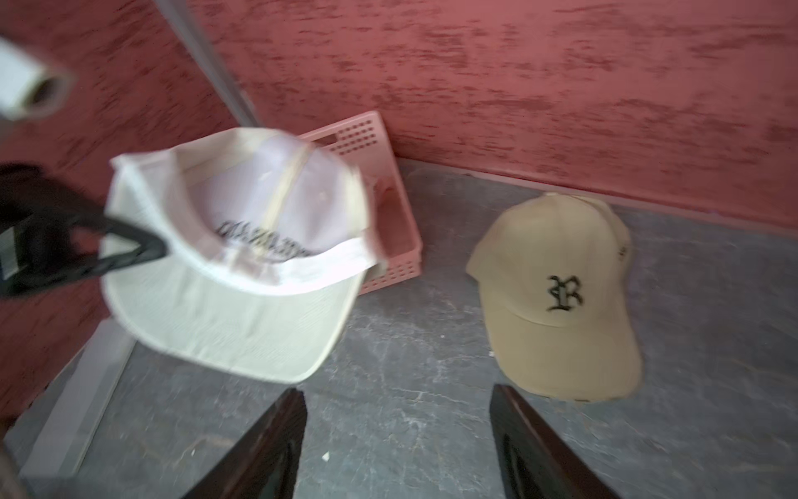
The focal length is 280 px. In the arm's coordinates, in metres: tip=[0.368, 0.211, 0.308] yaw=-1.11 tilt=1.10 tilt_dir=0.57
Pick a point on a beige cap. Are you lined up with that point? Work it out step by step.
Beige cap: pixel (550, 260)
Spot straight below the gripper: (447, 444)
Gap right in the picture ≈ 0.141 m
Gap up in the picture ≈ 0.163 m
Picture right, in the arm's axes = (cos(yaw), sin(yaw)) = (cos(-1.11), sin(-1.11)) = (0.445, -0.896)
Picture up, in the arm's axes = (-sin(yaw), cos(yaw)) = (0.896, 0.445)
Move = gap right * picture right + gap up * picture up = 0.141 * (0.445, -0.896) + 0.163 * (0.896, 0.445) = (0.209, -0.054) m
New position = tip + move = (0.368, 0.211) + (0.209, -0.054) = (0.577, 0.157) m
Length of the move = sqrt(0.209^2 + (-0.054)^2) = 0.216 m
Lined up (within 0.02 m)? 0.216 >= 0.02, so no
